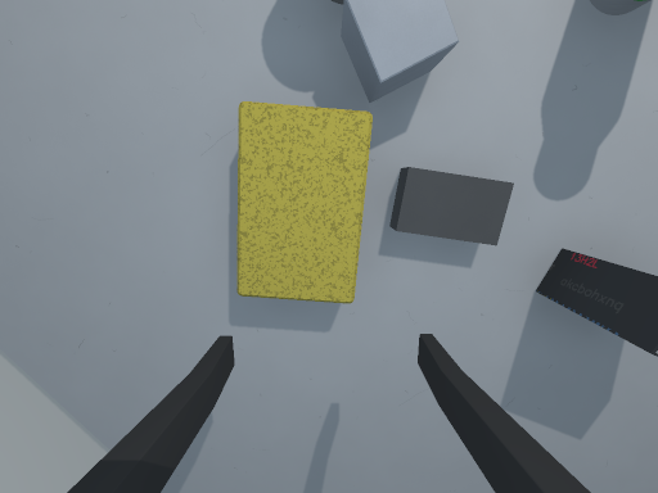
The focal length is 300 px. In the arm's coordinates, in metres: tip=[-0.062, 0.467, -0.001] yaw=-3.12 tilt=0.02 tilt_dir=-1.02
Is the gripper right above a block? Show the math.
Block: at (450, 206)
Where the gripper would land: (326, 300)
Gap right in the picture ≈ 0.077 m
Gap up in the picture ≈ 0.056 m
Picture right, in the arm's axes = (cos(yaw), sin(yaw)) = (cos(-3.12), sin(-3.12)) = (-1.000, -0.022)
Picture up, in the arm's axes = (-sin(yaw), cos(yaw)) = (0.022, -1.000)
Move = gap right × picture right + gap up × picture up = 0.077 × (-1.000, -0.022) + 0.056 × (0.022, -1.000) = (-0.076, -0.058) m
Goal = tip + move = (-0.062, 0.467) + (-0.076, -0.058) = (-0.138, 0.409) m
Distance to move = √((-0.076)² + (-0.058)²) = 0.096 m
Lined up (within 0.02 m)? 0.096 ≥ 0.02, so no
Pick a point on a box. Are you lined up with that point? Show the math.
Box: at (605, 295)
Where the gripper would land: (326, 300)
Gap right in the picture ≈ 0.159 m
Gap up in the picture ≈ 0.007 m
Picture right, in the arm's axes = (cos(yaw), sin(yaw)) = (cos(-3.12), sin(-3.12)) = (-1.000, -0.022)
Picture up, in the arm's axes = (-sin(yaw), cos(yaw)) = (0.022, -1.000)
Move = gap right × picture right + gap up × picture up = 0.159 × (-1.000, -0.022) + 0.007 × (0.022, -1.000) = (-0.159, -0.010) m
Goal = tip + move = (-0.062, 0.467) + (-0.159, -0.010) = (-0.221, 0.457) m
Distance to move = √((-0.159)² + (-0.010)²) = 0.159 m
Lined up (within 0.02 m)? 0.159 ≥ 0.02, so no
